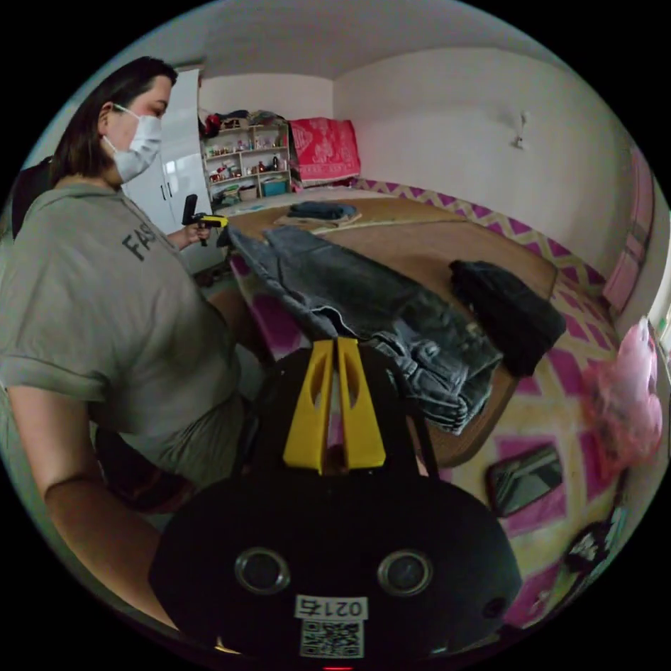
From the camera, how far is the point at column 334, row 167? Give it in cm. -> Roughly 270.6 cm.
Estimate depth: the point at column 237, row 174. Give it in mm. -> Roughly 2451 mm from the viewpoint.
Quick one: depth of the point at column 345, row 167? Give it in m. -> Close to 2.756 m.
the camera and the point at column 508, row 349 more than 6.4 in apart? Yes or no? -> Yes
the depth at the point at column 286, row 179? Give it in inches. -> Somewhere near 114.0 in.
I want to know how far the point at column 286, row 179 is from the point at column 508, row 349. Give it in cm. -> They're about 400.1 cm apart.
